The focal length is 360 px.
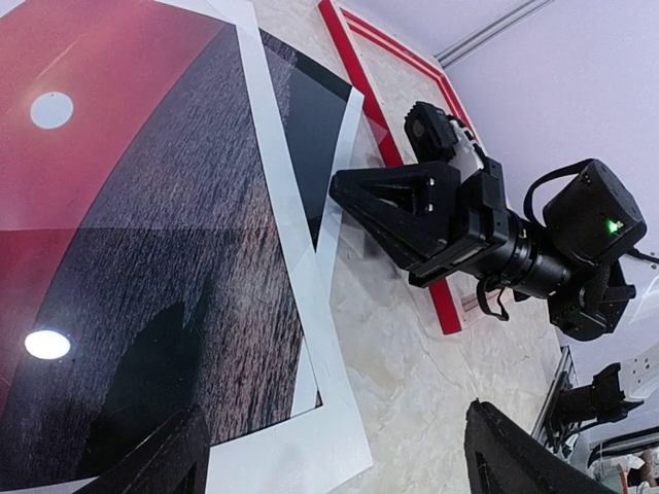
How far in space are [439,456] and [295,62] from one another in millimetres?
367

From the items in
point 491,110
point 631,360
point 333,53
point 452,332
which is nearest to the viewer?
point 452,332

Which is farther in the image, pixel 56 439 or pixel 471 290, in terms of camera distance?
pixel 471 290

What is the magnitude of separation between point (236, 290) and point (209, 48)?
18.6 cm

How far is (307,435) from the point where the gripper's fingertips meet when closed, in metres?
0.103

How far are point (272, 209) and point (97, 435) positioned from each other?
0.162m

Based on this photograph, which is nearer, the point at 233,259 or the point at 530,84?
the point at 233,259

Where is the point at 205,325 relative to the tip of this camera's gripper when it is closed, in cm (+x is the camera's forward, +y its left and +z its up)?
(7.3, 6.2, 1.3)

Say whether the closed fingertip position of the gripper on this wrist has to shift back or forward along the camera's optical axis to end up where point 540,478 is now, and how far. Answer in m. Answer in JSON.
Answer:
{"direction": "back", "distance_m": 0.041}

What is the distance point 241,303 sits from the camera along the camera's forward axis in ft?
0.611

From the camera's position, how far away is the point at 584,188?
8.19 inches

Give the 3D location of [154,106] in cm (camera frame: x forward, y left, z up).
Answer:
(18.9, 10.5, 8.4)

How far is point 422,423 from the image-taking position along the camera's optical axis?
25.8cm

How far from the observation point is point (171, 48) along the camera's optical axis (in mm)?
212

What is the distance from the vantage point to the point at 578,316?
24.3cm

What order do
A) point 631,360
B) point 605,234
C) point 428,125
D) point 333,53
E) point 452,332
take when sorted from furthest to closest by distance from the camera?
point 631,360 > point 333,53 > point 452,332 > point 428,125 > point 605,234

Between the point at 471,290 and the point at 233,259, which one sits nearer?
the point at 233,259

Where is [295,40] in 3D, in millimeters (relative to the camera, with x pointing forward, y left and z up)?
(336, 37, 215)

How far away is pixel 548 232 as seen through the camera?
0.802 feet

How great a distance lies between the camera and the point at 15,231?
11.7 cm

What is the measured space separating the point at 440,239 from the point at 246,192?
0.401 feet

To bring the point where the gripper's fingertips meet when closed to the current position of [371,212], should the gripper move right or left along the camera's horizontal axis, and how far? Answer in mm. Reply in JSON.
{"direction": "right", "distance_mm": 24}

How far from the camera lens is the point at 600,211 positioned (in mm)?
198

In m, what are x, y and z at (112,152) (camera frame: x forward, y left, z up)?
(0.162, 0.114, 0.049)

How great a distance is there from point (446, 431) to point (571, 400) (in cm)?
37.5

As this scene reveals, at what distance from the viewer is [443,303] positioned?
1.056 feet

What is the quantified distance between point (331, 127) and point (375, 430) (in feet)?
0.799
